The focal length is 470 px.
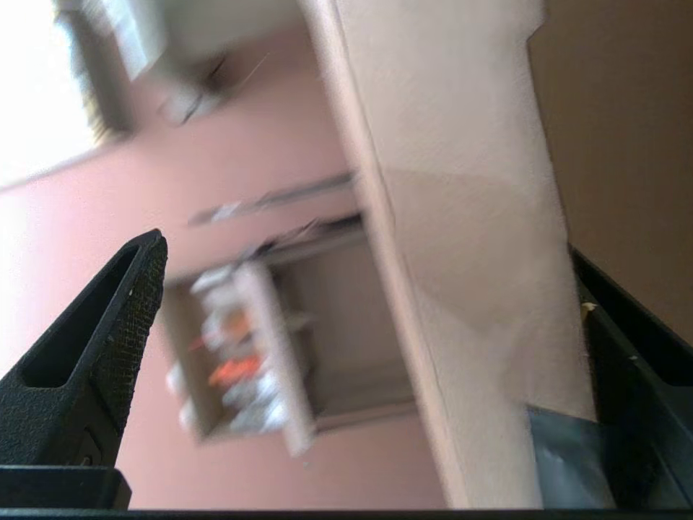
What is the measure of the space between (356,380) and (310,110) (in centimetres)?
83.1

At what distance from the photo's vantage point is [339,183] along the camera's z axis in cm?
138.1

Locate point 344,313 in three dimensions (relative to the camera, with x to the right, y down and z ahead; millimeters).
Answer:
(-9, 164, 1427)

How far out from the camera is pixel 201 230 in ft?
4.68

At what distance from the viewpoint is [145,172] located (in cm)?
141.7

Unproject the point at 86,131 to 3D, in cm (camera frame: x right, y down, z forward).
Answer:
(-82.1, -40.4, 139.0)

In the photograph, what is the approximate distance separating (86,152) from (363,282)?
3.163 ft

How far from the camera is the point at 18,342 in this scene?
149.4 centimetres

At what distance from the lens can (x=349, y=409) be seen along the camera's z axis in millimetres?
1359

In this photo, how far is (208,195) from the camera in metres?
1.42

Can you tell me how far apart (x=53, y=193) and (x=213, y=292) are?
0.65 m

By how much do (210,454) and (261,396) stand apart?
302mm

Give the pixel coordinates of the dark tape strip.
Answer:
(563, 456)

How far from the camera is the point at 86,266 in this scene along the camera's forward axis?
1.45m

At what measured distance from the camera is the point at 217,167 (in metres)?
1.40
